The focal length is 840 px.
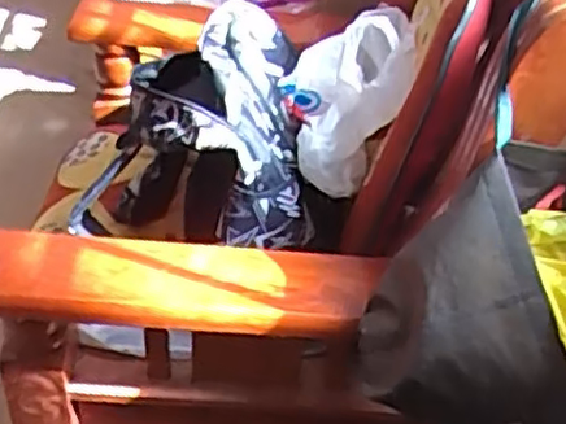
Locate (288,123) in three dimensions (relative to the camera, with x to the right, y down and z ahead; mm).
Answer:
(9, -127, 1212)

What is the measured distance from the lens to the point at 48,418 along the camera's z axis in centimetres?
117.3

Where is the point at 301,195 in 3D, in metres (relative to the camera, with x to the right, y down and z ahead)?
(0.027, -0.024, 1.181)

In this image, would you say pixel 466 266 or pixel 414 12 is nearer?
pixel 466 266

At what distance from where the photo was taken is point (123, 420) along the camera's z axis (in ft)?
4.08

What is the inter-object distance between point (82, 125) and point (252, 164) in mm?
1254

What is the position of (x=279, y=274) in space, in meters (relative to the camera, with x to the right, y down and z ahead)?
(-0.004, 0.076, 1.032)

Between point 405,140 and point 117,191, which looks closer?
point 405,140

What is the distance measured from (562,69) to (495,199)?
145 millimetres

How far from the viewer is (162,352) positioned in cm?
115.4

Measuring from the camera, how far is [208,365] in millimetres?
1157

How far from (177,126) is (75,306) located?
10.84 inches

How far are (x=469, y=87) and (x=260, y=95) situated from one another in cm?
28.9

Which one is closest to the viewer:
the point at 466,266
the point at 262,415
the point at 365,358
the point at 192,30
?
the point at 466,266

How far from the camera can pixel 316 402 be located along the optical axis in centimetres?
114.0

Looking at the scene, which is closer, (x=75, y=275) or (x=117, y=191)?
(x=75, y=275)

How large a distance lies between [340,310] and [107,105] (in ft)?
2.45

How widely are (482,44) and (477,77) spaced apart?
0.06m

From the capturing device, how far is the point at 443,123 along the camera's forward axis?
3.534 feet

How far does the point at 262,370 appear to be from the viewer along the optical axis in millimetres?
1148

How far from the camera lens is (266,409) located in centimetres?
115.6

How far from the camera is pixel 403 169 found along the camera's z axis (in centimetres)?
112.7

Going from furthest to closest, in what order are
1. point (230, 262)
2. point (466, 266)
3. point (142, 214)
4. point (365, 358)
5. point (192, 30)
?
point (192, 30)
point (142, 214)
point (230, 262)
point (365, 358)
point (466, 266)
